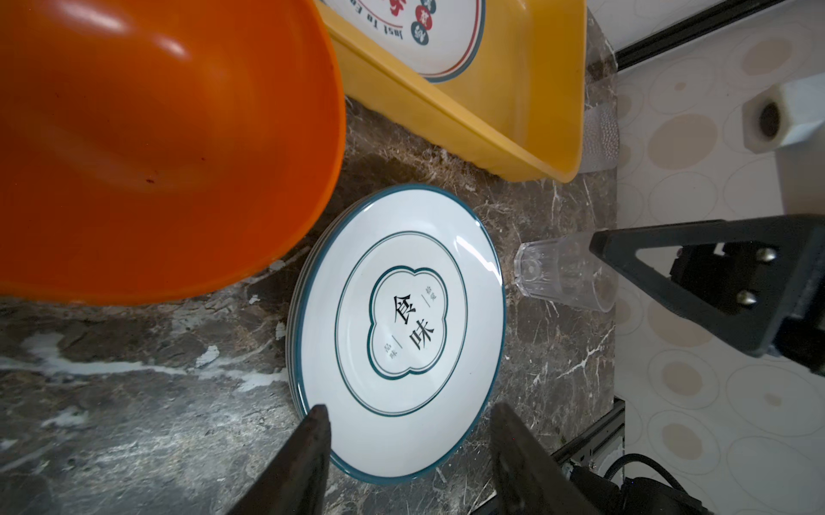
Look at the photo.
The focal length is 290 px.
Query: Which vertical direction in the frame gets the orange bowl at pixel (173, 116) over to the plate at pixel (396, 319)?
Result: Down
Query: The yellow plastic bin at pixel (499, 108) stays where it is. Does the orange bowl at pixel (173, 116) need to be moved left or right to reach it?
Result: Right
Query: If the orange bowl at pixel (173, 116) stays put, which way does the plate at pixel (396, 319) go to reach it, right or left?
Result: Left
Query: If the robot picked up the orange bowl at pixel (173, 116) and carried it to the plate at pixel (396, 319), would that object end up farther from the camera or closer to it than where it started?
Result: Farther
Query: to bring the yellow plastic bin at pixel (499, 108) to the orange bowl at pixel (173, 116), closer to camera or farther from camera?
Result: Closer
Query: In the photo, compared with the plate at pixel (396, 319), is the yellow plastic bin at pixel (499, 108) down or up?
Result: Up
